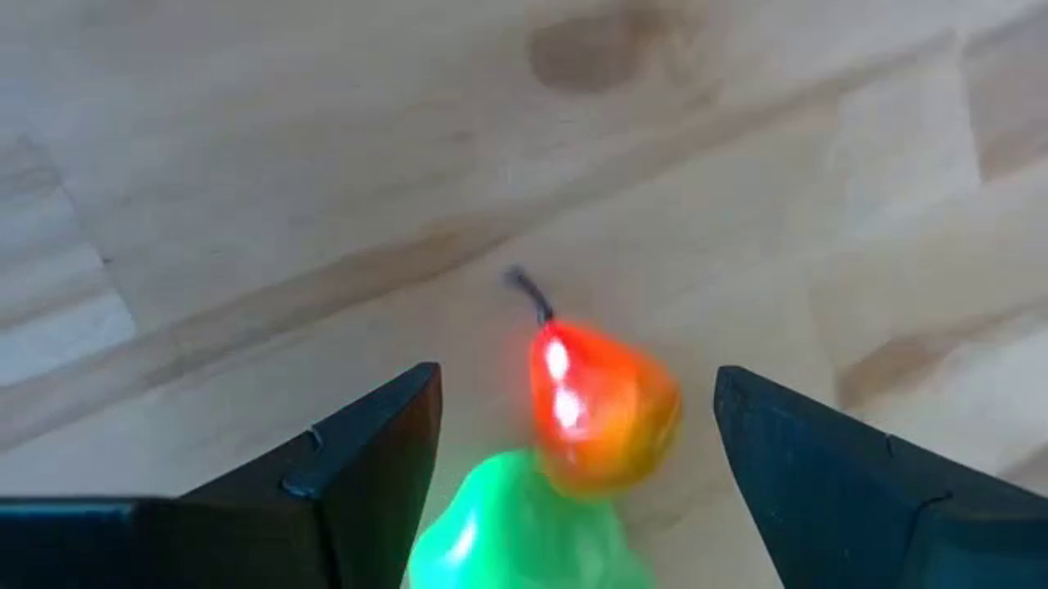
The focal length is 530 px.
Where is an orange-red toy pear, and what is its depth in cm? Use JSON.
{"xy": [606, 391], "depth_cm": 10.2}
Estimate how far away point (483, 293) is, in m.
0.117
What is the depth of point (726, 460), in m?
0.138
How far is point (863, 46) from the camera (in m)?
0.134
